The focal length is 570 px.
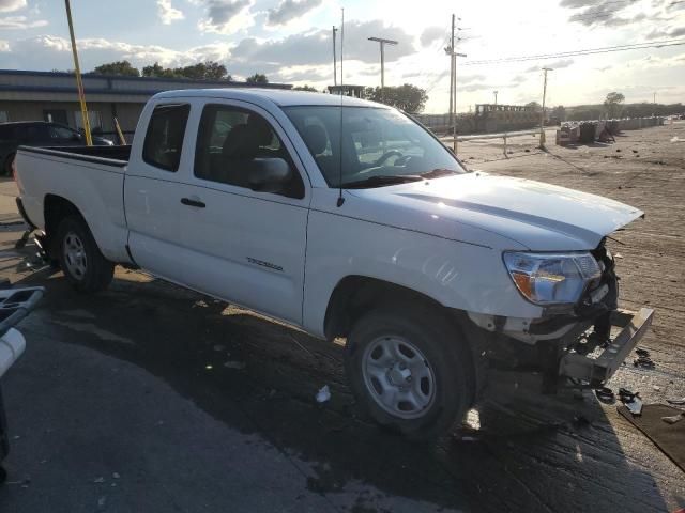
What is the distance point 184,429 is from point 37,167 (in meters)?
3.98

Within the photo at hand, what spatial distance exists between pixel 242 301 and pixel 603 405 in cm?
263

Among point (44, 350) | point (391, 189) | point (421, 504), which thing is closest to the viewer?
point (421, 504)

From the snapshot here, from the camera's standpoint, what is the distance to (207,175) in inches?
171

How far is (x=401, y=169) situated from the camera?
13.4 feet

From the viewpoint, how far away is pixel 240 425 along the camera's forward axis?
3.63 meters

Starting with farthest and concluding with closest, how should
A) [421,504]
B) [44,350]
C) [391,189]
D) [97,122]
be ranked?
1. [97,122]
2. [44,350]
3. [391,189]
4. [421,504]

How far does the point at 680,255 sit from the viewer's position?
7.46 meters

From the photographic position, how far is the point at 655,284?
6.32 m

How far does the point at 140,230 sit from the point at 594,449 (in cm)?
388

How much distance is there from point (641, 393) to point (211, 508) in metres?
3.00

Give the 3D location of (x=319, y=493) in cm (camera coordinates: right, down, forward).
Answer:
(-12, 124, 300)

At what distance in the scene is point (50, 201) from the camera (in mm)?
6133

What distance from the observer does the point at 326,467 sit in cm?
322

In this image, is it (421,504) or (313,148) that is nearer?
(421,504)

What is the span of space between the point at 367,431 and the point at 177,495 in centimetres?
120

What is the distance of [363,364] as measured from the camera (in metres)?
3.55

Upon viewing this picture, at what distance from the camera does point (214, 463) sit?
325 centimetres

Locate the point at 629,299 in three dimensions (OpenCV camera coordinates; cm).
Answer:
(293, 44, 582)

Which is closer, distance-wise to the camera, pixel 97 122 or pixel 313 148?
pixel 313 148

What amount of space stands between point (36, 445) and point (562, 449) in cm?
314

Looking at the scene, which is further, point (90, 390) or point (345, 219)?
point (90, 390)

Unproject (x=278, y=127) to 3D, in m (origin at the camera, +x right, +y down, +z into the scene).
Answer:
(-0.43, -0.88, 3.89)
